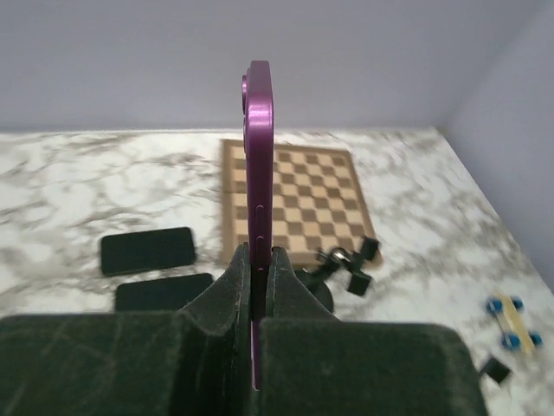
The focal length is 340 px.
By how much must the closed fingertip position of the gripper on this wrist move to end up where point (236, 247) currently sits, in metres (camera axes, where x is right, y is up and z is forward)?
(-0.065, -0.040, 0.419)

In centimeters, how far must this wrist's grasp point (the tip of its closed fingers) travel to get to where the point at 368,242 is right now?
30.1

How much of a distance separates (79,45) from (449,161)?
850mm

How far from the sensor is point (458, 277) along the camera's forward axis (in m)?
0.67

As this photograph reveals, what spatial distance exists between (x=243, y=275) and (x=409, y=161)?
821mm

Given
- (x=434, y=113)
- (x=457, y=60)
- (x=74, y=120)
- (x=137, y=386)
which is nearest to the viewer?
(x=137, y=386)

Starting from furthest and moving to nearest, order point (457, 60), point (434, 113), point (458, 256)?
point (434, 113)
point (457, 60)
point (458, 256)

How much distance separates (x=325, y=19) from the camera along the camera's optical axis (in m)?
0.61

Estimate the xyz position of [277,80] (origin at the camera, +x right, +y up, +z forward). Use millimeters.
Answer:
(-4, 271, 695)

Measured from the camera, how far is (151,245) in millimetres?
556

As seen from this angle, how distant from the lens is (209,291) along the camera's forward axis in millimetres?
94

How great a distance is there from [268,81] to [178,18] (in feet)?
1.79

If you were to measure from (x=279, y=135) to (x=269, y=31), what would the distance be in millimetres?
235

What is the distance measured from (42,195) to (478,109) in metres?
0.99

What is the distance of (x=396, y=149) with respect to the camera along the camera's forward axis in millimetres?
858

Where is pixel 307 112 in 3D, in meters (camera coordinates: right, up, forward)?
(0.066, 0.232, 0.788)

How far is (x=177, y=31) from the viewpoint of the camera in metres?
0.56

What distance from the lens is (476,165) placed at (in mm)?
884

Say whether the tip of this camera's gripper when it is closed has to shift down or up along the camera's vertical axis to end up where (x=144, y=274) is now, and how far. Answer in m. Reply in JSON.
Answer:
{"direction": "down", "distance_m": 0.079}

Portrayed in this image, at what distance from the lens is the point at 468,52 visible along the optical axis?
0.76 m

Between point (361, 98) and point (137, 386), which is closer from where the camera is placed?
point (137, 386)

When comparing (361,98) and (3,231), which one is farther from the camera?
(361,98)

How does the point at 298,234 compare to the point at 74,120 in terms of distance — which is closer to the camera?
the point at 298,234

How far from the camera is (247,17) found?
575 millimetres

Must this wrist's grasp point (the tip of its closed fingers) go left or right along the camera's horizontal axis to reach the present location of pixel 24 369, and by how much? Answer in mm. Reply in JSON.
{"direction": "left", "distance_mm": 17}

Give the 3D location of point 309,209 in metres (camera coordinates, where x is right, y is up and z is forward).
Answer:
(0.057, 0.006, 0.648)

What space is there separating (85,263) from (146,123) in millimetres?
320
